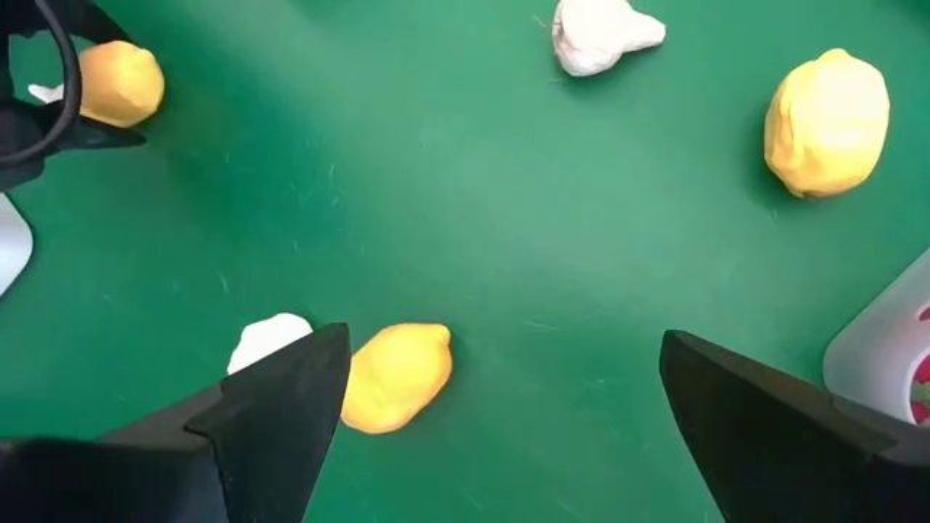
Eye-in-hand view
how far forward must the claw go to be level with the orange-yellow fruit located at (401, 363)
Estimated 12.1 centimeters.
In this image, is the whitish bulb located at (602, 29) less than 50 centimeters from the tips of the fingers? True or false?
True.
In the image, to point at the orange-yellow fruit located at (401, 363), up or down for the end effector?
The answer is down.
Is the target, the orange-yellow fruit located at (401, 363), left or right of where the fingers are?
I'm going with left.
